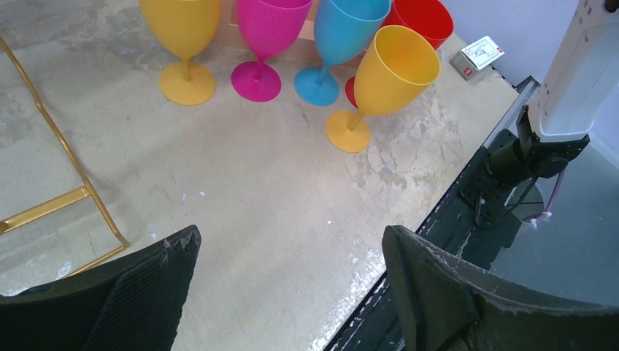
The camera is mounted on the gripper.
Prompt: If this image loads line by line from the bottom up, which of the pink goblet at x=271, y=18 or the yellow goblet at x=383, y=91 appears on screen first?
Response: the yellow goblet

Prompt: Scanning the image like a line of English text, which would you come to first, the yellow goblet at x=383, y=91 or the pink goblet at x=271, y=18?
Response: the pink goblet

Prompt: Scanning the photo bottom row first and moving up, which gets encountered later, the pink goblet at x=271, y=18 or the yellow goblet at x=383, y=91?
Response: the pink goblet

